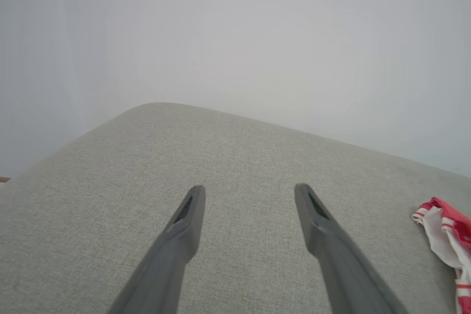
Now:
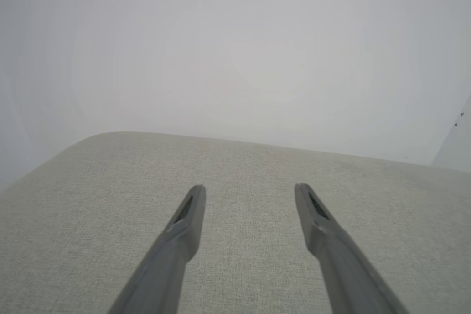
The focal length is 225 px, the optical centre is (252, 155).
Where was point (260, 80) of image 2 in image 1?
[316, 66]
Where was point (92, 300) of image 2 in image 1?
hidden
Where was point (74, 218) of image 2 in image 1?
[140, 180]
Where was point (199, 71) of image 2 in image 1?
[256, 50]
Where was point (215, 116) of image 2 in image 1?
[263, 98]
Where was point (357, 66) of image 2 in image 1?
[424, 63]
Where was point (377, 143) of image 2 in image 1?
[428, 149]
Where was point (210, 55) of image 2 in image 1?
[269, 35]
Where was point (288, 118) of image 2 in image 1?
[338, 110]
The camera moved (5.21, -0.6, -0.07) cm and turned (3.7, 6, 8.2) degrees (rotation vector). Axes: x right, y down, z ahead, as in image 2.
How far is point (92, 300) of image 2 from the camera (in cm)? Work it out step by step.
Same point in image 1: hidden, so can't triangulate
Depth ≈ 18.7 cm
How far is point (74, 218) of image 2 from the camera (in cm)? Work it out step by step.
Same point in image 1: (140, 180)
Lens distortion: too large to triangulate
Depth ≈ 26.0 cm
